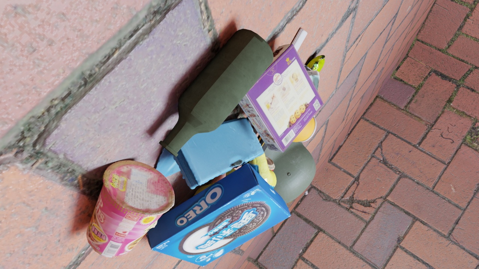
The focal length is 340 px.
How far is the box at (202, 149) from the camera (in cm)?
63.3
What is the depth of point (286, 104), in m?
0.62
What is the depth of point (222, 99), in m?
0.46
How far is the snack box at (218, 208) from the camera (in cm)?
69.7
